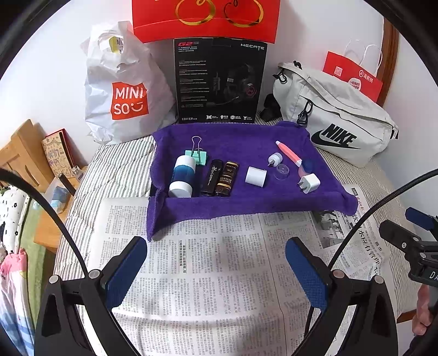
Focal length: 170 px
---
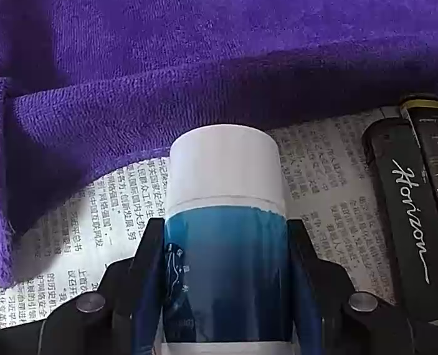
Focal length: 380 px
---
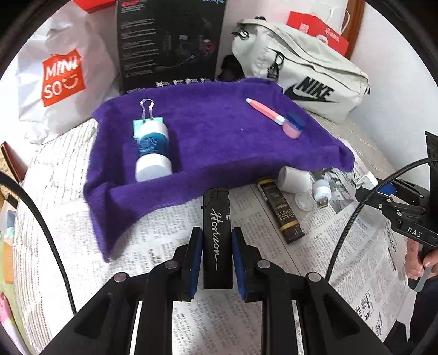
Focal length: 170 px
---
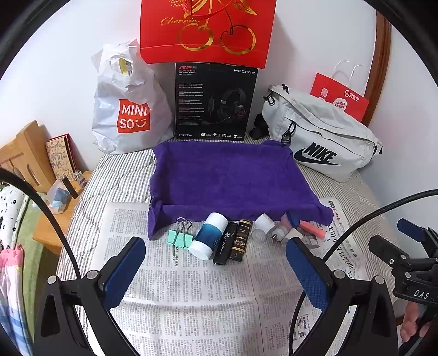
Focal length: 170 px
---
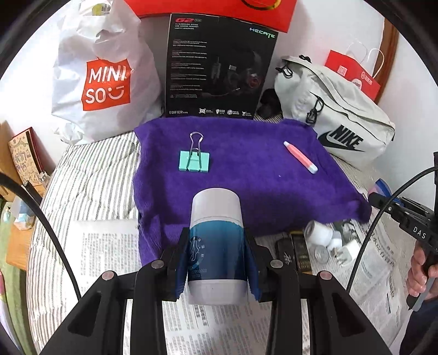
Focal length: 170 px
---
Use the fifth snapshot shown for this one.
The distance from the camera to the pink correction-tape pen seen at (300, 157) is 11.4 inches.
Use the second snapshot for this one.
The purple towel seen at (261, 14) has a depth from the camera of 6.8 inches.
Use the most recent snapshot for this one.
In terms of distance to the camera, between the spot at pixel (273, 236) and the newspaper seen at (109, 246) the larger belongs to the spot at pixel (273, 236).
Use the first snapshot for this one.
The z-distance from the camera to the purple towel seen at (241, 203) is 9.2 inches.
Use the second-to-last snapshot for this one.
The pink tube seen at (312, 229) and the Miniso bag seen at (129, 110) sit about 18.9 inches from each other.
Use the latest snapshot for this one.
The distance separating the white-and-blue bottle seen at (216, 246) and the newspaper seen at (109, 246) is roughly 5.5 inches.
